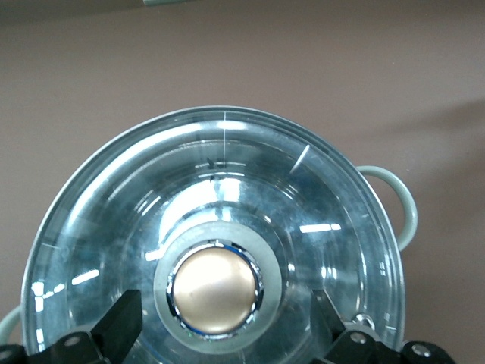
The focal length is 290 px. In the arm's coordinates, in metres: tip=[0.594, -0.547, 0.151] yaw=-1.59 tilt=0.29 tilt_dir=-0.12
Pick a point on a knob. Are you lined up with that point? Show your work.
Knob: pixel (215, 286)
Going straight down, the gripper lands at: (226, 296)
Offset right in the image ≈ -0.005 m
Offset up in the image ≈ 0.008 m
Image right, in the arm's axes = (cos(yaw), sin(yaw)) = (cos(-1.59), sin(-1.59)) = (-0.019, -1.000)
Image up, in the arm's axes = (-sin(yaw), cos(yaw)) = (1.000, -0.019)
Move = offset right * image right + offset up * image up = -0.005 * (-0.019, -1.000) + 0.008 * (1.000, -0.019) = (0.008, 0.005) m
New position = tip + move = (0.594, -0.547) + (0.008, 0.005) = (0.602, -0.542) m
Distance to move = sqrt(0.008^2 + 0.005^2) = 0.009 m
Lined up (within 0.02 m)? 0.009 < 0.02, so yes
